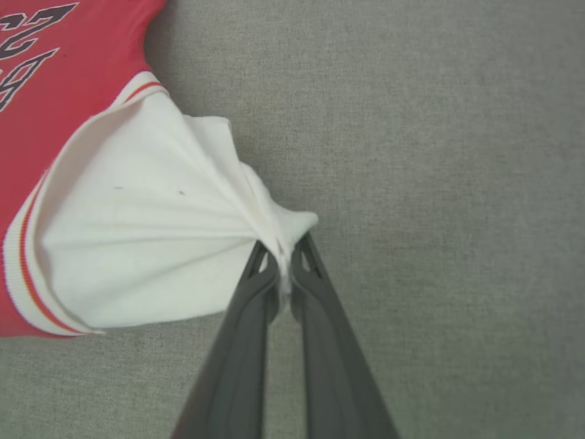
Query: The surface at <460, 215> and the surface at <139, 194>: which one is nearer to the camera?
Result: the surface at <139, 194>
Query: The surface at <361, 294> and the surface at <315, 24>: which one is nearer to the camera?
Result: the surface at <361, 294>
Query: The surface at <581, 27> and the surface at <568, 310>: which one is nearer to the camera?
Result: the surface at <568, 310>
